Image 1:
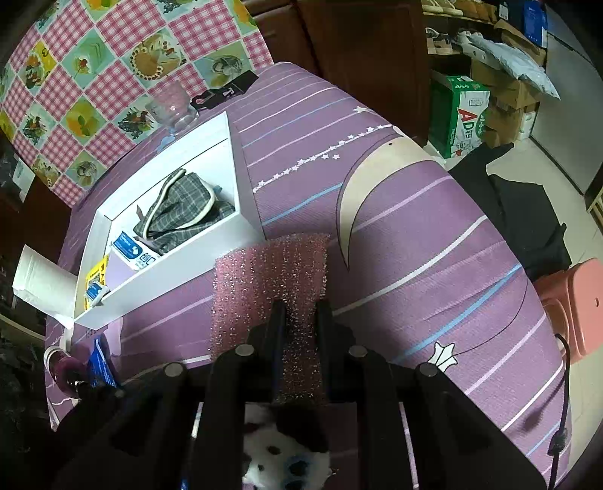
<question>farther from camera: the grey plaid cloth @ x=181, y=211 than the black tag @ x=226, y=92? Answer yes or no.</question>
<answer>no</answer>
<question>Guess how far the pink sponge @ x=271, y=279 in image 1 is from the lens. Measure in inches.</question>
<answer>roughly 5.3 in</answer>
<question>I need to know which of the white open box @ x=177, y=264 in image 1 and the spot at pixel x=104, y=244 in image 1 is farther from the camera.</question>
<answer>the spot at pixel x=104, y=244 in image 1</answer>
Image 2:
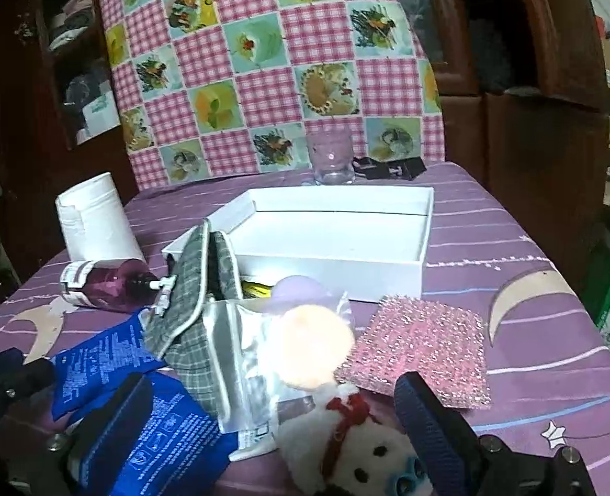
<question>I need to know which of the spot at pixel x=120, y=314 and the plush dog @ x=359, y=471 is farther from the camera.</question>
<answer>the spot at pixel x=120, y=314</answer>
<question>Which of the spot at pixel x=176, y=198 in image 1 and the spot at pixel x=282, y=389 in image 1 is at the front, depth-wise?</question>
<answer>the spot at pixel x=282, y=389 in image 1</answer>
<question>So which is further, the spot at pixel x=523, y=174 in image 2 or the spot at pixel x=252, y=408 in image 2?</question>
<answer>the spot at pixel x=523, y=174 in image 2</answer>
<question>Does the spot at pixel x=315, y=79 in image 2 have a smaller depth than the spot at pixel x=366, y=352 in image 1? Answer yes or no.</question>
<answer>no</answer>
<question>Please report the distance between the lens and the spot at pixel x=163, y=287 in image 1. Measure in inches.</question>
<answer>roughly 6.8 in</answer>
